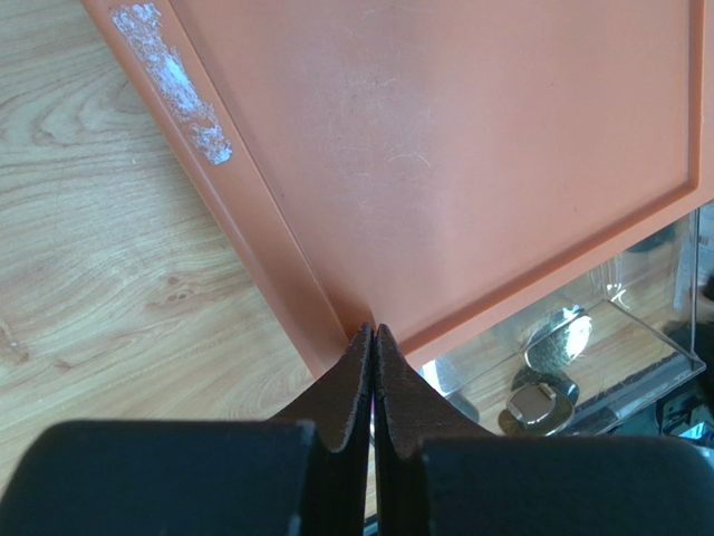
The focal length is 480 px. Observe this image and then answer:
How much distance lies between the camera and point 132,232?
257mm

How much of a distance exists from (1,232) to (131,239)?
0.056 m

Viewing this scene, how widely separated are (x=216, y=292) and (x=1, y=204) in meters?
0.110

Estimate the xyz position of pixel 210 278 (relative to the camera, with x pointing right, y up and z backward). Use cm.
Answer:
(-8.4, -0.6, -28.1)

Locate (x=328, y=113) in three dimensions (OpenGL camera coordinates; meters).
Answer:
(-0.007, 0.037, -0.117)

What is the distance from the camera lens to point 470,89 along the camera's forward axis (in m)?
0.126

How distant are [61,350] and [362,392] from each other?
242mm

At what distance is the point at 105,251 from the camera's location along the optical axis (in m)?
0.257

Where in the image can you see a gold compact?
(539, 405)

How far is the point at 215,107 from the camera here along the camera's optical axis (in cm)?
10.5

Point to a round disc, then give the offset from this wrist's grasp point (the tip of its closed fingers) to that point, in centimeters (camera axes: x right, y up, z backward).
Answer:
(560, 338), offset (13.8, -3.0, -18.2)

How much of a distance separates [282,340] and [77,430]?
284mm

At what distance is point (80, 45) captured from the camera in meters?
0.216

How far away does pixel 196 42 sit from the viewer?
0.101 m

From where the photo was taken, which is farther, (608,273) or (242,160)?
(608,273)

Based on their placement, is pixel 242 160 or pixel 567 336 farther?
pixel 567 336

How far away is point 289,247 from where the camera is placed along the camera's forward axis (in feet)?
0.407

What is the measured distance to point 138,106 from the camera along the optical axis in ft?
0.765

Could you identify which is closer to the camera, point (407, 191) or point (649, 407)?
point (407, 191)
